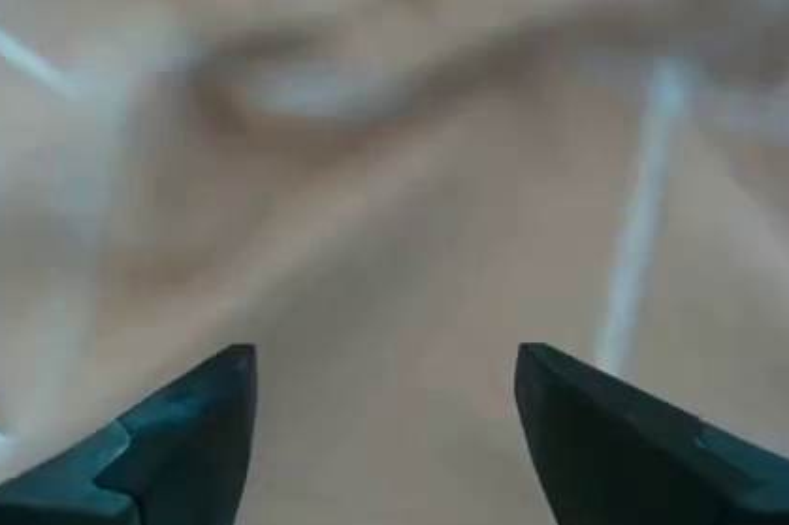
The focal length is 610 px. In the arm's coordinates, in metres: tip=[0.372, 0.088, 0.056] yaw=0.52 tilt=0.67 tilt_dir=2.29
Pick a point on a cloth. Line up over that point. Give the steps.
Cloth: at (385, 155)
Where the gripper would land: (410, 406)
Gap right in the picture: about -0.005 m
Gap up in the picture: about 0.074 m
Picture right, in the arm's axes = (cos(yaw), sin(yaw)) = (cos(0.52), sin(0.52)) = (0.868, 0.497)
Picture up, in the arm's axes = (-sin(yaw), cos(yaw)) = (-0.497, 0.868)
Move = gap right * picture right + gap up * picture up = -0.005 * (0.868, 0.497) + 0.074 * (-0.497, 0.868) = (-0.041, 0.062) m
Target = tip + move = (0.372, 0.088) + (-0.041, 0.062) = (0.331, 0.150) m
Distance to move = sqrt((-0.041)^2 + 0.062^2) = 0.074 m
Lined up to begin with (within 0.02 m)? 0.074 >= 0.02, so no
